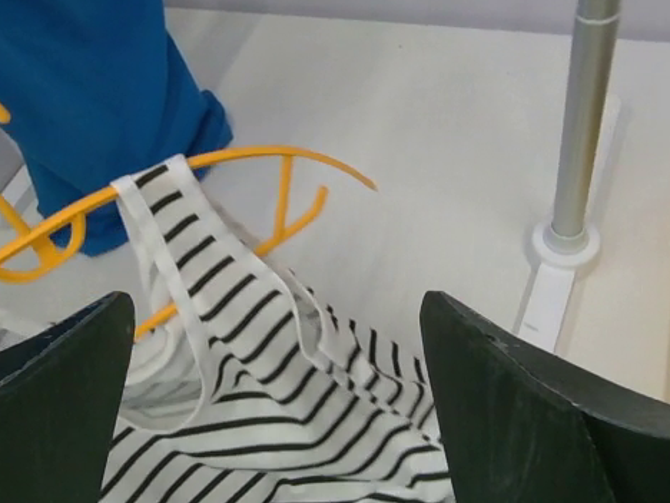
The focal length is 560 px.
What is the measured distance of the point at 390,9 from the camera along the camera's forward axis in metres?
0.743

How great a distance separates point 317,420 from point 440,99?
41.9cm

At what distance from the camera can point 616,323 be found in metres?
0.485

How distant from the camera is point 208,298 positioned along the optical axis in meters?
0.339

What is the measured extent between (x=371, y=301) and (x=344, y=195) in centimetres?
13.1

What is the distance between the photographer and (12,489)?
8.0cm

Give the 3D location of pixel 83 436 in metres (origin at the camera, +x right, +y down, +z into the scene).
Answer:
(-0.050, 0.037, 0.110)

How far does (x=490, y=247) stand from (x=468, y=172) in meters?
0.093

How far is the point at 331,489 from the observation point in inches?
16.97

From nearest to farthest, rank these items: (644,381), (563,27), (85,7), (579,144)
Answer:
(579,144)
(644,381)
(85,7)
(563,27)

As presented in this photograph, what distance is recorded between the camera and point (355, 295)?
0.540 m

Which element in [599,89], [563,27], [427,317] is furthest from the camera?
[563,27]

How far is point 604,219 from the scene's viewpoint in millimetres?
537

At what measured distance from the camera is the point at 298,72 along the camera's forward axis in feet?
2.389

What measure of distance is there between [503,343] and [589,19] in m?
0.276

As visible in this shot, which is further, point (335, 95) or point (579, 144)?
point (335, 95)

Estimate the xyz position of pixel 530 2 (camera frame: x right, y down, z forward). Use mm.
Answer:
(230, -294, 665)

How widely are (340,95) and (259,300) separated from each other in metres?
0.411

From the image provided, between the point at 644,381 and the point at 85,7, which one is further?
the point at 85,7

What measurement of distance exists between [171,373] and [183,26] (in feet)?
2.152

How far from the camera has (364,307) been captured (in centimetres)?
53.2

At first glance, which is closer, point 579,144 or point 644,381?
point 579,144

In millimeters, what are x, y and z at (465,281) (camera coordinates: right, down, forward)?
(119, 27, 528)
